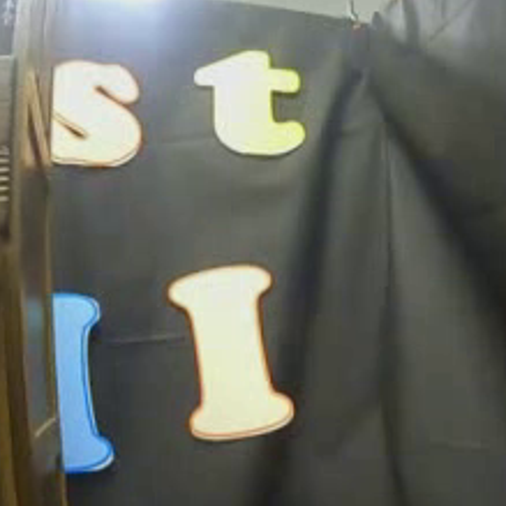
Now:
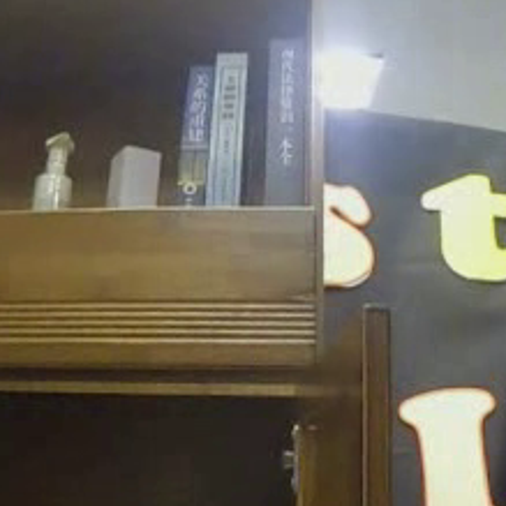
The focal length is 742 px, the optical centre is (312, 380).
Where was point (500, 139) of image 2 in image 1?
[285, 17]
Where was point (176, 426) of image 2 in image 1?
out of view
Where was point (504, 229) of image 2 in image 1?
[282, 103]
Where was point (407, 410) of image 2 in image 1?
[177, 291]
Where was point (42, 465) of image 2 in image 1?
out of view
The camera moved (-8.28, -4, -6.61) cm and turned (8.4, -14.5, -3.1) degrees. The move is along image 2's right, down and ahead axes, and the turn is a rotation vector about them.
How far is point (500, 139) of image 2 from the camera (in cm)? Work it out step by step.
Same point in image 1: (285, 17)
Lens distortion: too large to triangulate
Depth ≈ 153.8 cm
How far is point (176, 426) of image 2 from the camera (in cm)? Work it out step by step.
Same point in image 1: out of view, so can't triangulate
Depth ≈ 89.7 cm
